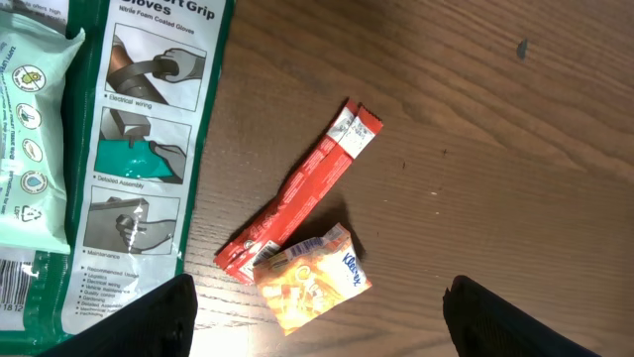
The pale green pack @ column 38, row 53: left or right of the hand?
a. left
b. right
a
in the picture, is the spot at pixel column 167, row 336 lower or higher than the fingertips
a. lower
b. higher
a
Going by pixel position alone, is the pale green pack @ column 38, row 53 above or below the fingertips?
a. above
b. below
a
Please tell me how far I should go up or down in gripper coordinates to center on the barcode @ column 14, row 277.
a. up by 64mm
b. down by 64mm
b
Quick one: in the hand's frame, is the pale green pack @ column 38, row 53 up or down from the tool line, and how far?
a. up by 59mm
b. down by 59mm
a
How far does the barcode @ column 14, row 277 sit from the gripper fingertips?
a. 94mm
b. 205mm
b
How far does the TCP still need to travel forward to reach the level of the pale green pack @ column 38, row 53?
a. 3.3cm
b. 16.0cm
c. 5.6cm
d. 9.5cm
d
